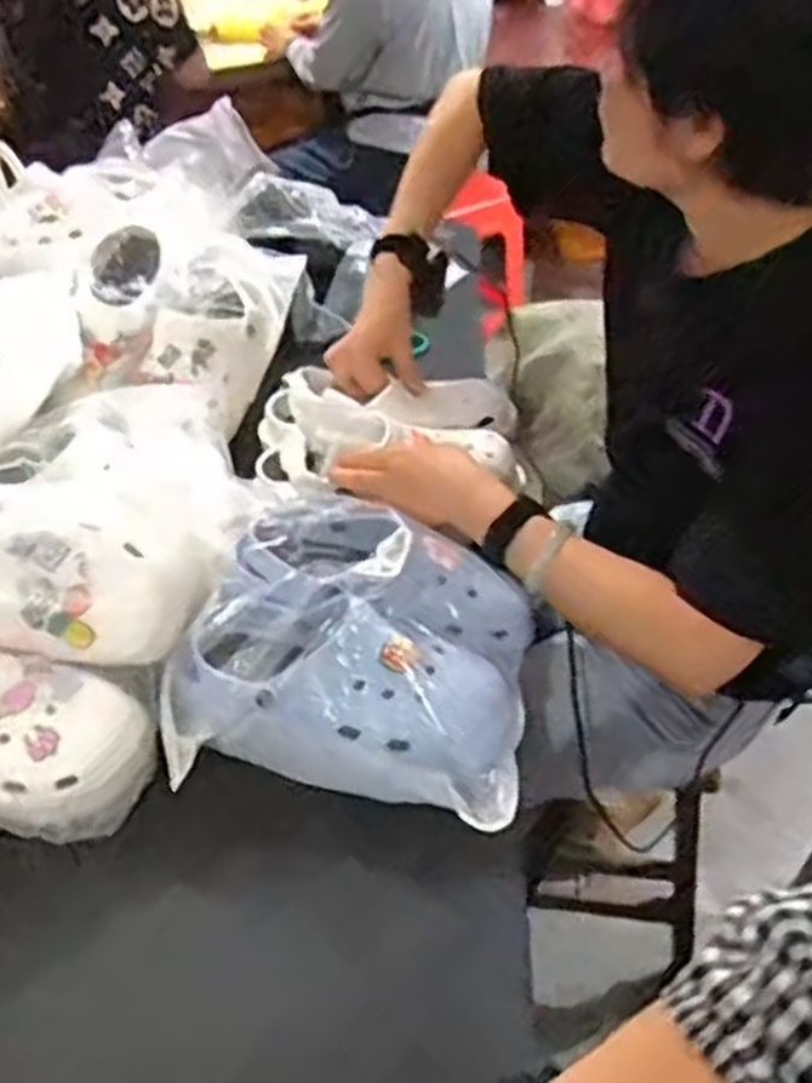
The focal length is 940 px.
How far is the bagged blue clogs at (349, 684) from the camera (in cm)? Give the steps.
Endpoints: (163, 670), (521, 668)
Real size ≈ 28.3 cm
Size in pixels = sqrt((521 - 163)^2 + (670 - 668)^2) = 358 px
Distance from the camera = focal length * real size / size in pixels = 940 * 28.3 / 358 = 74.3 cm
